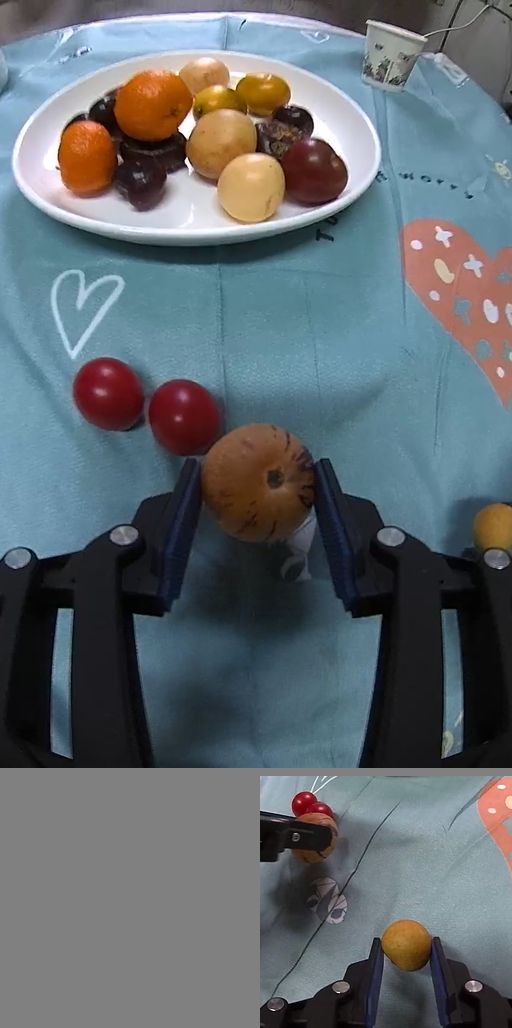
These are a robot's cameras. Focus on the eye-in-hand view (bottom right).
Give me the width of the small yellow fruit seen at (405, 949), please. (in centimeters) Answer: Approximately 2.6 centimeters.
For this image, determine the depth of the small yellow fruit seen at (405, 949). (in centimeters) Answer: Depth: 10.0 centimeters.
